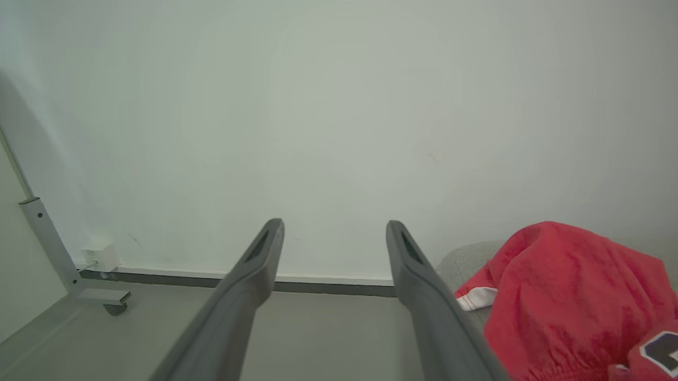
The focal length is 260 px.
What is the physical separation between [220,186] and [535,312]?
0.72m

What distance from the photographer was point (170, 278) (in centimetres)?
85.0

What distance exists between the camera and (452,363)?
0.05m

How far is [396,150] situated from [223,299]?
590 mm

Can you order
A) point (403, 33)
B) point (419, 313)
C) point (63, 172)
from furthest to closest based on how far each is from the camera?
point (63, 172), point (403, 33), point (419, 313)

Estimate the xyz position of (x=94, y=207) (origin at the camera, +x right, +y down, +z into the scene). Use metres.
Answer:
(-0.788, 0.051, 0.801)

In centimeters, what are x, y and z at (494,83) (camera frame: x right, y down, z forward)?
(32.1, -22.2, 54.5)

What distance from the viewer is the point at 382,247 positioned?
0.72 m

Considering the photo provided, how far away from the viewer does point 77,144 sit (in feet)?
2.39

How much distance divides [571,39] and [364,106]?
16.54 inches

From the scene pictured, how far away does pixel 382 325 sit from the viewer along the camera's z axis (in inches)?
26.61

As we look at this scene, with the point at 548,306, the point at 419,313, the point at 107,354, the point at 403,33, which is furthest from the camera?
the point at 107,354

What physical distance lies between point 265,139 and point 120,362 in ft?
2.23

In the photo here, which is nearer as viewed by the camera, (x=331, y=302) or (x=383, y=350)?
(x=383, y=350)

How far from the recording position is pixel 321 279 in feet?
2.54

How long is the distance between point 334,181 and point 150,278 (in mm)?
748

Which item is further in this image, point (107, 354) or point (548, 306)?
point (107, 354)

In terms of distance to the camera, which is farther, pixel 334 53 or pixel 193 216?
pixel 193 216

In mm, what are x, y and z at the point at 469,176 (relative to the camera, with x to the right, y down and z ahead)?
(310, -34, 618)

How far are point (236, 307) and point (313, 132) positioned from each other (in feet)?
1.94

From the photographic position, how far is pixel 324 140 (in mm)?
636

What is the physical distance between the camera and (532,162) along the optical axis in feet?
1.93

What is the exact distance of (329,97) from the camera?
60.1cm
